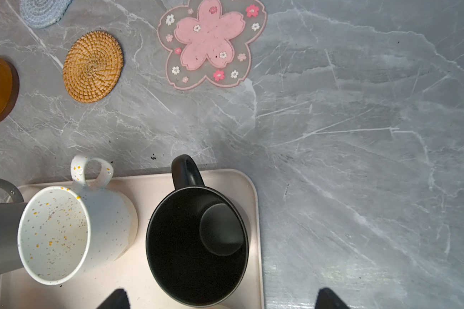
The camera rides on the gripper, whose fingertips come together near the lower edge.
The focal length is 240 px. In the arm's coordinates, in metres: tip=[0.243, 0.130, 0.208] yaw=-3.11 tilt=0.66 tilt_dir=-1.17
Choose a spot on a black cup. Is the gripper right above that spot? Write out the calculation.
Black cup: at (197, 229)
Where the gripper would land: (262, 234)
Gap right in the picture ~ -0.075 m
Gap up in the picture ~ 0.004 m
Picture right, in the arm's axes = (cos(yaw), sin(yaw)) = (cos(-3.11), sin(-3.11)) = (-1.000, -0.032)
Picture up, in the arm's axes = (-sin(yaw), cos(yaw)) = (0.032, -1.000)
Move = gap right * picture right + gap up * picture up = -0.075 * (-1.000, -0.032) + 0.004 * (0.032, -1.000) = (0.075, -0.002) m
New position = tip + move = (0.243, 0.130) + (0.075, -0.002) = (0.318, 0.128) m
Length of the move = sqrt(0.075**2 + (-0.002)**2) = 0.075 m
Lined up (within 0.02 m)? 0.075 >= 0.02, so no
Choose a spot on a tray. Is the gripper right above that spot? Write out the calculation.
Tray: at (28, 299)
Where the gripper would land: (262, 234)
Gap right in the picture ~ -0.337 m
Gap up in the picture ~ -0.096 m
Picture right, in the arm's axes = (cos(yaw), sin(yaw)) = (cos(-3.11), sin(-3.11)) = (-1.000, -0.032)
Picture up, in the arm's axes = (-sin(yaw), cos(yaw)) = (0.032, -1.000)
Move = gap right * picture right + gap up * picture up = -0.337 * (-1.000, -0.032) + (-0.096) * (0.032, -1.000) = (0.334, 0.107) m
New position = tip + move = (0.243, 0.130) + (0.334, 0.107) = (0.577, 0.237) m
Length of the move = sqrt(0.334**2 + 0.107**2) = 0.351 m
Lined up (within 0.02 m)? 0.351 >= 0.02, so no
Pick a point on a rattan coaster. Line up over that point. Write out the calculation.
Rattan coaster: at (92, 65)
Where the gripper would land: (262, 234)
Gap right in the picture ~ -0.251 m
Gap up in the picture ~ 0.228 m
Picture right, in the arm's axes = (cos(yaw), sin(yaw)) = (cos(-3.11), sin(-3.11)) = (-1.000, -0.032)
Picture up, in the arm's axes = (-sin(yaw), cos(yaw)) = (0.032, -1.000)
Move = gap right * picture right + gap up * picture up = -0.251 * (-1.000, -0.032) + 0.228 * (0.032, -1.000) = (0.258, -0.220) m
New position = tip + move = (0.243, 0.130) + (0.258, -0.220) = (0.501, -0.090) m
Length of the move = sqrt(0.258**2 + (-0.220)**2) = 0.339 m
Lined up before the move (within 0.02 m)? 0.339 >= 0.02, so no
